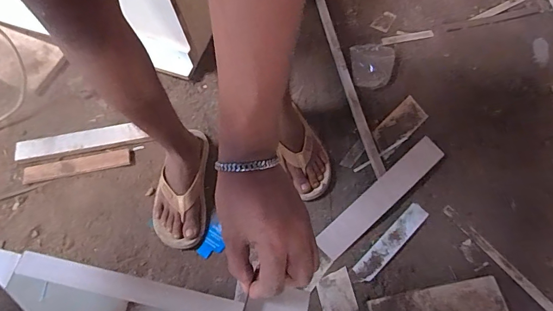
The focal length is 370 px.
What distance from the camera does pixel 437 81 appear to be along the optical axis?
1023 millimetres

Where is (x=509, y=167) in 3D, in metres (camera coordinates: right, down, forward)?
(0.560, 0.028, 0.893)

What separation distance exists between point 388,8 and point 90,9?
3.028 ft

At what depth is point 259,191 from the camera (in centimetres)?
31.6

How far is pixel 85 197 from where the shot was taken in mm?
881

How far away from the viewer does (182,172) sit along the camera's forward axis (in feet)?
2.604

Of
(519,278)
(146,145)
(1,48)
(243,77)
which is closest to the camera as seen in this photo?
(243,77)

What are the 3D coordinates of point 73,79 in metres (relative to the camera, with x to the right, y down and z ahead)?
(-0.564, -0.211, 1.032)

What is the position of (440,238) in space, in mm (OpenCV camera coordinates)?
(353, 178, 799)

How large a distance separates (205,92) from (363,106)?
417mm

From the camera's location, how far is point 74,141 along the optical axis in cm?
92.9

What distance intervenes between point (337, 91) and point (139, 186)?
0.555 metres

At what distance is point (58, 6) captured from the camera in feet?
1.361

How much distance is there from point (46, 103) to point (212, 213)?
580 millimetres

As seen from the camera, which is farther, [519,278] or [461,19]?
[461,19]

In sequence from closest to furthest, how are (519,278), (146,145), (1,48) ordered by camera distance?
(519,278) < (146,145) < (1,48)

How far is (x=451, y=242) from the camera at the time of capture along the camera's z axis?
793 mm

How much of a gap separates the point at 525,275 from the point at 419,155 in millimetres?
326

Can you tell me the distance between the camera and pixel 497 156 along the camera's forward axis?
909 mm

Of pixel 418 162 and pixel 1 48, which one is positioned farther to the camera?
pixel 1 48

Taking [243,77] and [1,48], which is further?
[1,48]

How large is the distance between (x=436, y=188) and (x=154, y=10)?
2.491 feet

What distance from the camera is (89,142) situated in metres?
0.927
